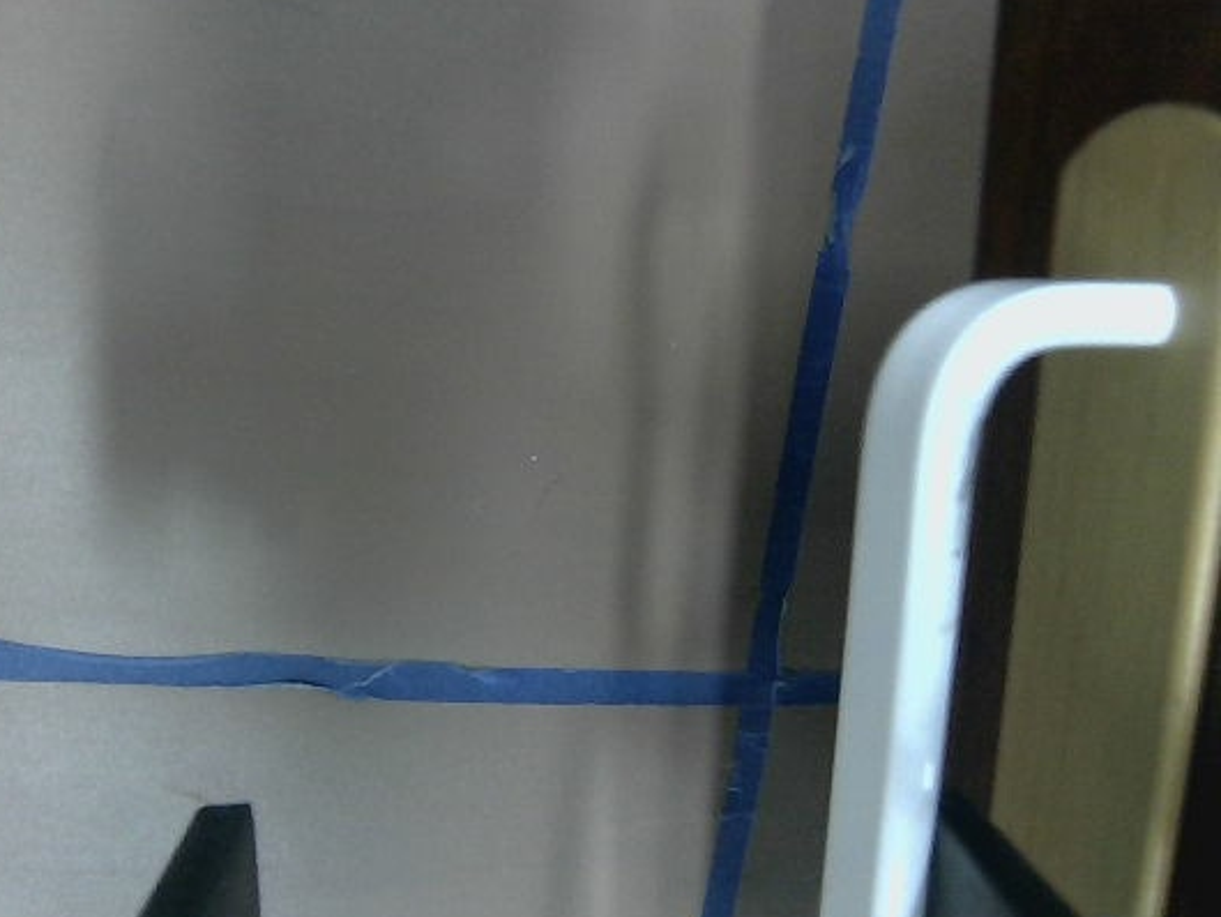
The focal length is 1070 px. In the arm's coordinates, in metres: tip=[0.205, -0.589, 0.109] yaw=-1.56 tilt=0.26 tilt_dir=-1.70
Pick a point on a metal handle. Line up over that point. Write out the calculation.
Metal handle: at (922, 641)
Where the gripper would land: (420, 597)
Gap right in the image ≈ 0.049 m
Gap up in the image ≈ 0.027 m (as if seen from straight overhead; perspective puts the point's pixel below the landing spot)
Image right, in the arm's axes = (cos(yaw), sin(yaw)) = (cos(-1.56), sin(-1.56)) = (0.011, -1.000)
Image up, in the arm's axes = (-sin(yaw), cos(yaw)) = (1.000, 0.011)
Move = gap right × image right + gap up × image up = 0.049 × (0.011, -1.000) + 0.027 × (1.000, 0.011) = (0.028, -0.049) m
Target = tip + move = (0.205, -0.589) + (0.028, -0.049) = (0.233, -0.638) m
Distance to move = √(0.028² + (-0.049)²) = 0.056 m
Lined up already (within 0.02 m)? 0.056 ≥ 0.02, so no
